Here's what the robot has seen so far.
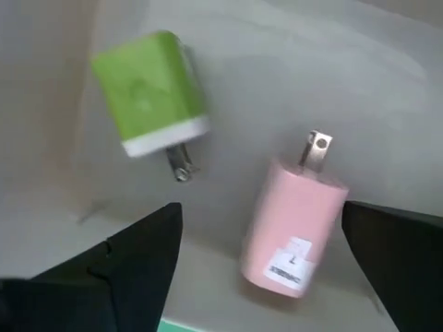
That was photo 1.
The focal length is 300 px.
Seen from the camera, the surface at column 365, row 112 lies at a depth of 0.131 m.
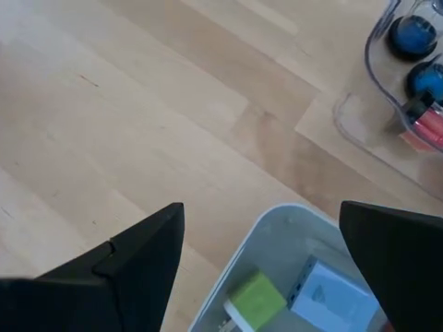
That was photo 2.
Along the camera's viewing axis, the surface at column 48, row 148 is 0.289 m out.
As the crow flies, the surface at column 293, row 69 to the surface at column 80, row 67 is 0.209 m.
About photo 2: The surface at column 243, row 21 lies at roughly 0.299 m from the camera.
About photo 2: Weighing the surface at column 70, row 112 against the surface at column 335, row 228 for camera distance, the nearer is the surface at column 335, row 228.
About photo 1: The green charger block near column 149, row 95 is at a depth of 0.107 m.
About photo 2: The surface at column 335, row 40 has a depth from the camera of 0.288 m.
